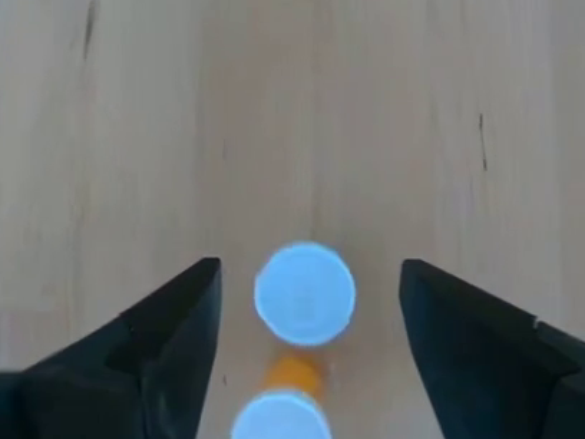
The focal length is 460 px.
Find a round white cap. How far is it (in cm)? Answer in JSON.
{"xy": [306, 284], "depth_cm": 11.8}
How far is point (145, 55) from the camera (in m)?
0.196
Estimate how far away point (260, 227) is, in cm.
18.2
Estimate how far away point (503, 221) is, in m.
0.171
